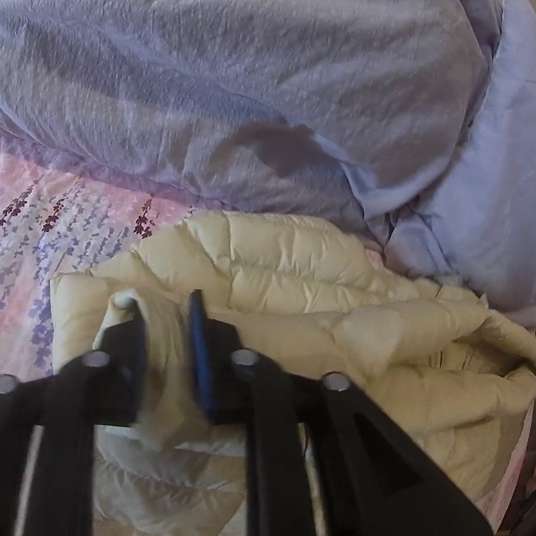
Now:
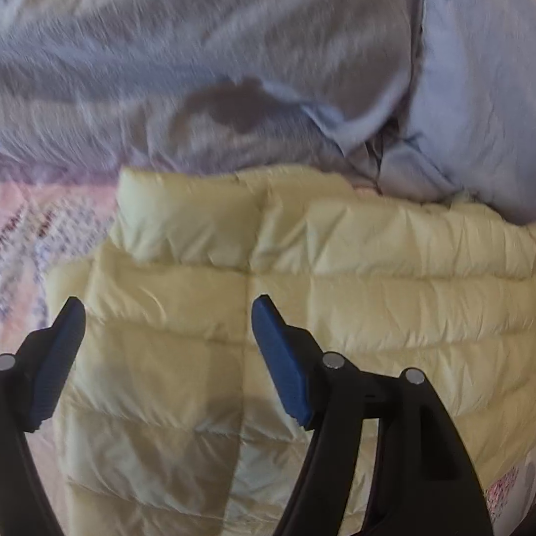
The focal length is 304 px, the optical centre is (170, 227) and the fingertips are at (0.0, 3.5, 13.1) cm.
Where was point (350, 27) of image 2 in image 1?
[418, 109]
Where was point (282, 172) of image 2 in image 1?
[308, 224]
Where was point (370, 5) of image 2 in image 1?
[443, 93]
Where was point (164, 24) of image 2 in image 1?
[246, 49]
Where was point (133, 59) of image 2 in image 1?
[198, 73]
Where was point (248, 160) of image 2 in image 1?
[276, 202]
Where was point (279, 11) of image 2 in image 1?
[363, 76]
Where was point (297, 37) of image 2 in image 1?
[369, 105]
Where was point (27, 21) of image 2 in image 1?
out of view
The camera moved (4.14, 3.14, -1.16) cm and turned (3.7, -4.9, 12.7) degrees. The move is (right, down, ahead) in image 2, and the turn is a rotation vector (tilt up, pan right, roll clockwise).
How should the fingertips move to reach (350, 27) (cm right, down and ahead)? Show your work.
Same point in image 1: (418, 109)
Lens distortion: too large to triangulate
Depth ≈ 16.1 cm
Right of the camera ≈ 13.7 cm
Down from the camera ≈ -15.1 cm
Offset = (right, down, depth) - fingertips = (13.7, -15.1, 16.1) - (0.0, 3.5, 13.1) = (13.7, -18.6, 3.0) cm
Would closing now pinch that exact spot? no
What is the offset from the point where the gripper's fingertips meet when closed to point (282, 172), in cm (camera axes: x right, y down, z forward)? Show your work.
Same point in image 1: (308, 224)
Lens distortion: too large to triangulate
Depth ≈ 23.7 cm
Right of the camera ≈ 9.4 cm
Down from the camera ≈ -4.6 cm
Offset = (right, down, depth) - fingertips = (9.4, -4.6, 23.7) - (0.0, 3.5, 13.1) = (9.4, -8.1, 10.6) cm
Would closing now pinch that exact spot? no
